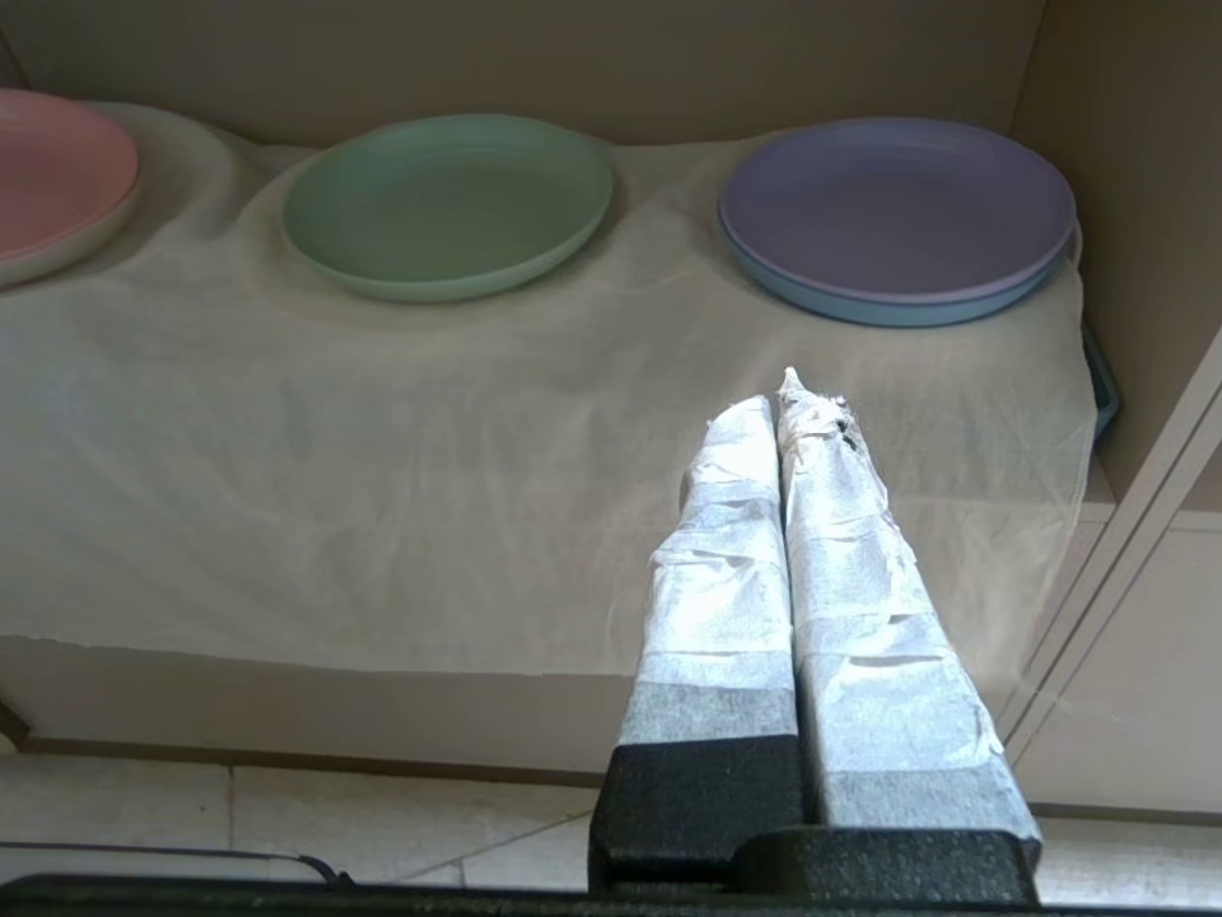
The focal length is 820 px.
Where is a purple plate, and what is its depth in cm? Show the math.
Pixel: (894, 208)
Endpoints: (719, 211), (1074, 211)
Size in the image = 1074 - 719 = 355 px
Real size ≈ 19.2 cm
Distance from the camera = focal length · real size / size in the image = 820 · 19.2 / 355 = 44.3 cm
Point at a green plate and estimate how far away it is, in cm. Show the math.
Pixel: (453, 201)
Endpoints: (284, 226), (612, 190)
Size in the image = √((612 - 284)² + (226 - 190)²) = 330 px
Real size ≈ 19.1 cm
Distance from the camera = focal length · real size / size in the image = 820 · 19.1 / 330 = 47.5 cm
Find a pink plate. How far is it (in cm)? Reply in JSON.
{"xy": [12, 161], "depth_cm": 50.7}
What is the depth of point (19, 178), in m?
0.50
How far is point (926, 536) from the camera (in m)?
0.45
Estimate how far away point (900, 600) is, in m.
0.09
